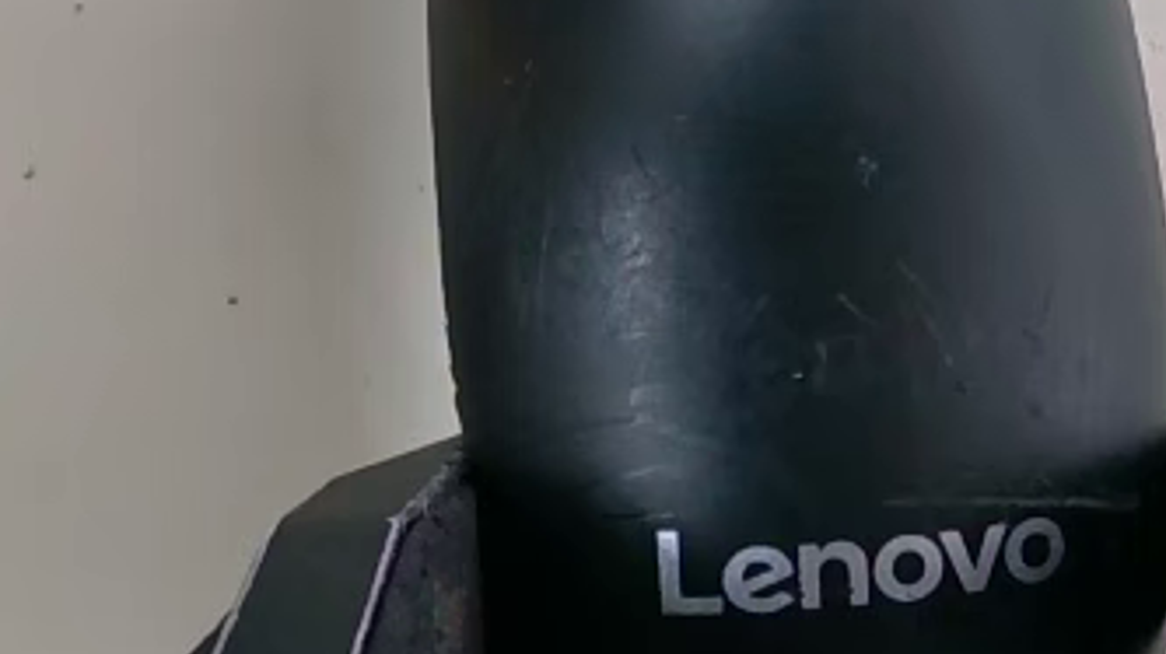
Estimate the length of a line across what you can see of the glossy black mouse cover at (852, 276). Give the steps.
True span ≈ 5.2 cm
Edges: (449, 322), (1165, 241)
Span in pixels = √((1165 - 449)² + (322 - 241)²) = 721 px
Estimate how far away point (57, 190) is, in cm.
13.5
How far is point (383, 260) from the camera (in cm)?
13.2
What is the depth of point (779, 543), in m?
0.08
